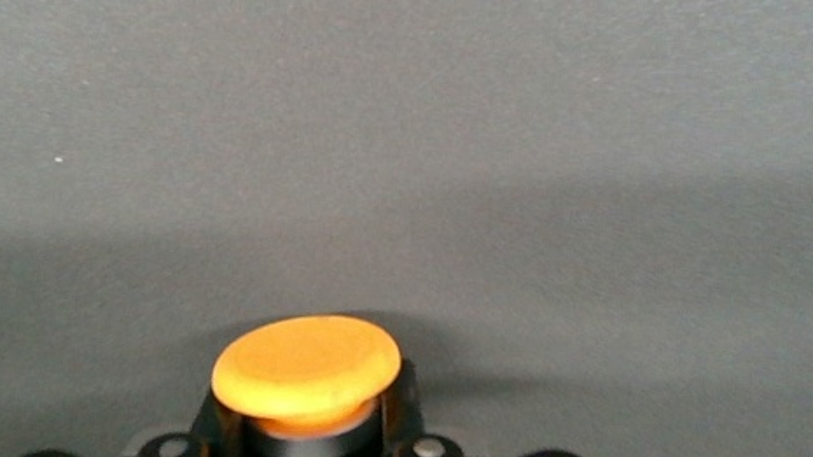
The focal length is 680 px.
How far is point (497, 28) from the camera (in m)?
0.164
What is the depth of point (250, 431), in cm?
14.2
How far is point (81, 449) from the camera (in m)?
0.176
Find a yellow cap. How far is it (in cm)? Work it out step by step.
Location: (301, 375)
Opposite edges: (212, 375), (396, 375)
Apparent size = 396 - 212 = 184 px
Real size ≈ 3.9 cm
Distance from the camera = focal length × real size / apparent size = 680 × 3.9 / 184 = 14.4 cm
